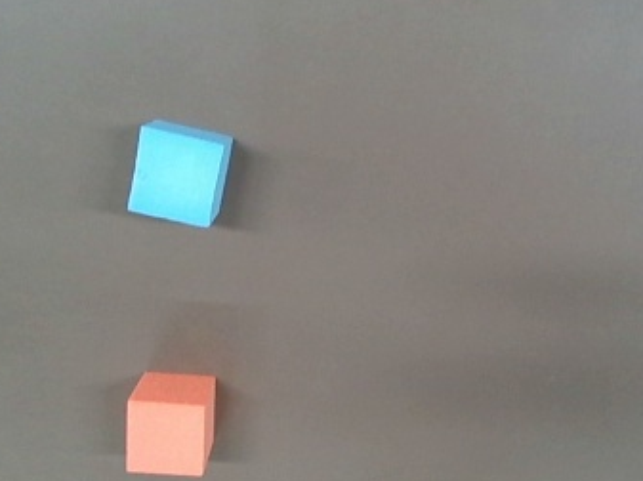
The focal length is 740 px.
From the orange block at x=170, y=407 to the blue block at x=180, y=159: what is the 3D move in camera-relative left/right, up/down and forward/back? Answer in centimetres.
2.3 cm to the right, 18.5 cm up, 5.8 cm back
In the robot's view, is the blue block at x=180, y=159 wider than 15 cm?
No
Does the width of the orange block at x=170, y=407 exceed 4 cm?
Yes
